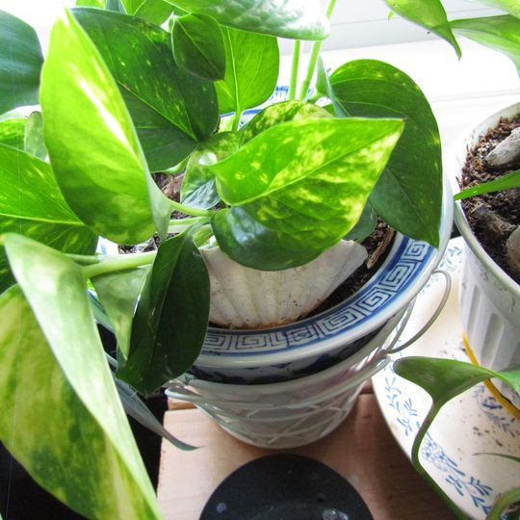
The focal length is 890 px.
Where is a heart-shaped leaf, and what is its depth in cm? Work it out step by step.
Position in the image: (99, 144)
Endpoints: (55, 25), (134, 243)
Apparent size = √((134 - 55)² + (243 - 25)²) = 232 px
Actual size ≈ 8.4 cm
Distance from the camera = focal length · actual size / apparent size = 890 · 8.4 / 232 = 32.2 cm
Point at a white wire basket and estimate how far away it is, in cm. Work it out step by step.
Position in the image: (297, 396)
Endpoints: (216, 421), (443, 305)
Apparent size = √((443 - 216)² + (421 - 305)²) = 255 px
Actual size ≈ 14.4 cm
Distance from the camera = focal length · actual size / apparent size = 890 · 14.4 / 255 = 50.3 cm
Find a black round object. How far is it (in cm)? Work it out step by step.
Position in the image: (285, 493)
Endpoints: (214, 491), (362, 499)
Apparent size = √((362 - 214)² + (499 - 491)²) = 148 px
Actual size ≈ 9.5 cm
Distance from the camera = focal length · actual size / apparent size = 890 · 9.5 / 148 = 57.1 cm
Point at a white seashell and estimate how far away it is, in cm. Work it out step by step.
Position in the image: (276, 286)
Endpoints: (211, 301), (365, 257)
Apparent size = √((365 - 211)² + (301 - 257)²) = 160 px
Actual size ≈ 7.7 cm
Distance from the camera = focal length · actual size / apparent size = 890 · 7.7 / 160 = 42.8 cm
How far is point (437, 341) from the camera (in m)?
0.625
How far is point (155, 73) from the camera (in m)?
0.413
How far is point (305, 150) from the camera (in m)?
0.331
